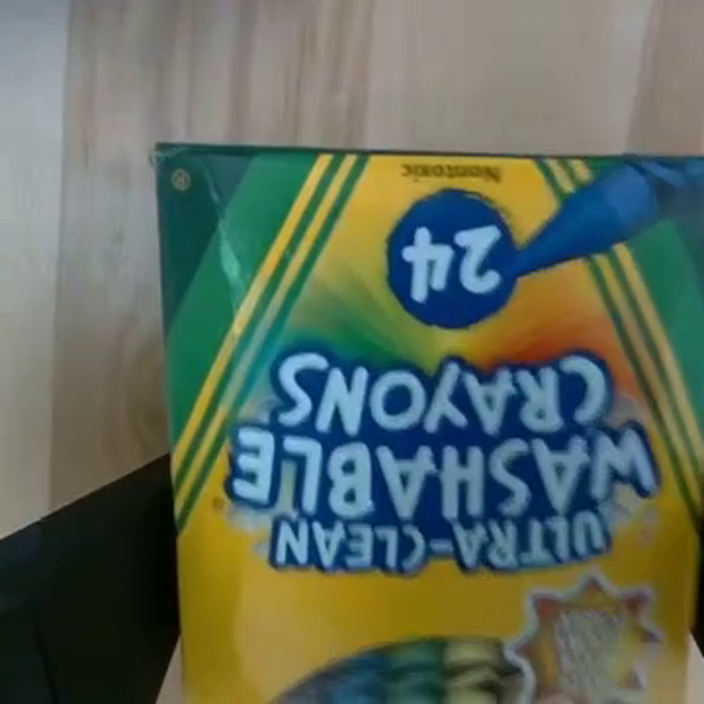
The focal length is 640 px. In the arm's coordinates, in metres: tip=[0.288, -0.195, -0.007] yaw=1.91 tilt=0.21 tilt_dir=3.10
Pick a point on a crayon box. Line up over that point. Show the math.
Crayon box: at (444, 423)
Spot straight below the gripper: (420, 468)
Error right in the image ~ -0.003 m
Error up in the image ~ 0.016 m
Image right, in the arm's axes = (cos(yaw), sin(yaw)) = (cos(1.91), sin(1.91)) = (-0.333, 0.943)
Image up, in the arm's axes = (-sin(yaw), cos(yaw)) = (-0.943, -0.333)
Move = error right * image right + error up * image up = -0.003 * (-0.333, 0.943) + 0.016 * (-0.943, -0.333) = (-0.014, -0.008) m
Target = tip + move = (0.288, -0.195) + (-0.014, -0.008) = (0.274, -0.203) m
Distance to move = sqrt((-0.014)**2 + (-0.008)**2) = 0.016 m
Lined up already (within 0.02 m)? 0.016 < 0.02, so yes
